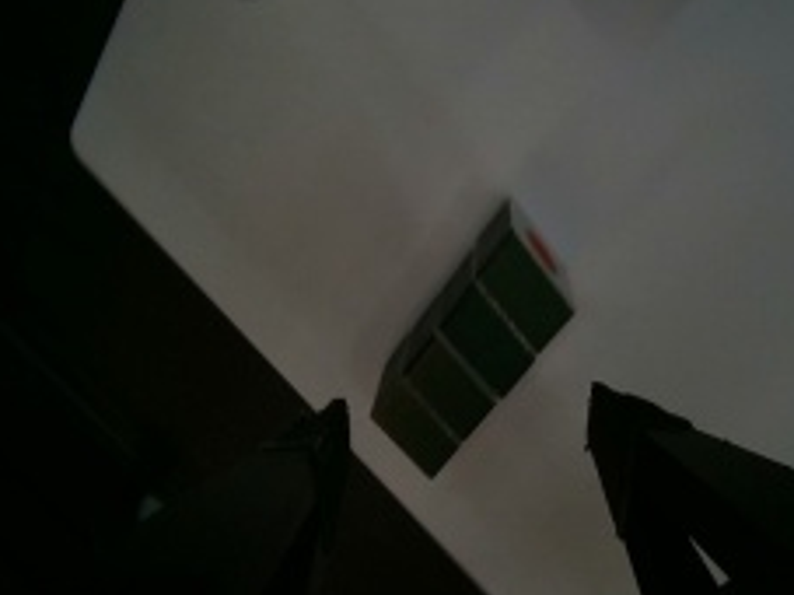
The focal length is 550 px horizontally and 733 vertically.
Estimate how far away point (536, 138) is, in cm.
22.3
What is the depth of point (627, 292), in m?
0.241
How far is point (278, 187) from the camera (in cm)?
24.0
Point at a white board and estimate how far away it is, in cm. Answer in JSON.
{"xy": [648, 120], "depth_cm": 21.7}
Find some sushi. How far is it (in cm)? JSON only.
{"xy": [470, 344], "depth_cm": 22.5}
